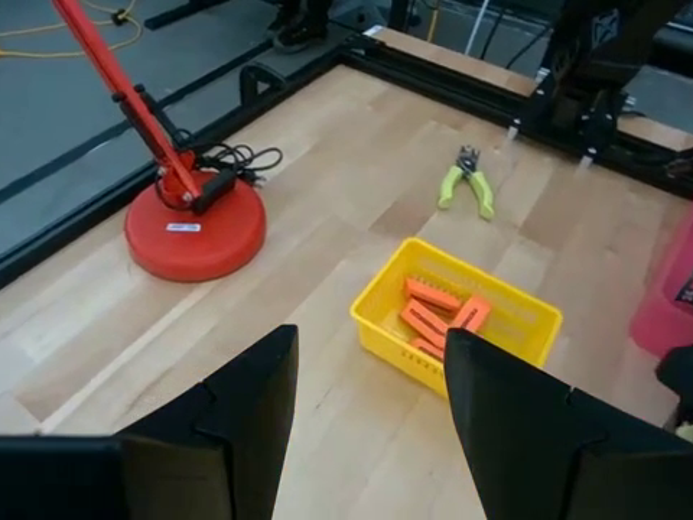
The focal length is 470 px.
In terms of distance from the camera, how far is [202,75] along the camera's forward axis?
7.908ft

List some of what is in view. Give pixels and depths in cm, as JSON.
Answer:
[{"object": "short orange sticks", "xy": [442, 309], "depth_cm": 46.0}]

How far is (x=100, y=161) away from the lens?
187.0 centimetres

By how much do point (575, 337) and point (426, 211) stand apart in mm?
212

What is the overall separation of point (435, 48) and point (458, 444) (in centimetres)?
71.4

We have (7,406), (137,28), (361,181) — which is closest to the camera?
(7,406)

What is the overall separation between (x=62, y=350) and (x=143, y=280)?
96mm

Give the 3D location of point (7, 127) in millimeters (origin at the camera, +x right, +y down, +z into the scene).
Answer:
(-1470, -574, 1954)

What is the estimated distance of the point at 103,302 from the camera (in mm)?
436

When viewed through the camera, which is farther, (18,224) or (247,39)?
(247,39)

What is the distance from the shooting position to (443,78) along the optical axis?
0.77m

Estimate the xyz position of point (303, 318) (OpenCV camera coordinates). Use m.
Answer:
(-0.041, 0.056, 0.450)

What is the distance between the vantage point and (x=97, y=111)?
6.878 feet

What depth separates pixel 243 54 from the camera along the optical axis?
2607mm

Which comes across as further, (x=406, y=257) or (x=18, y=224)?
(x=18, y=224)

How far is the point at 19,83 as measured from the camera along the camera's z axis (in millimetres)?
2192

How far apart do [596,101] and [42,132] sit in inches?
84.06

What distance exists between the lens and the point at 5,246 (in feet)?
5.00
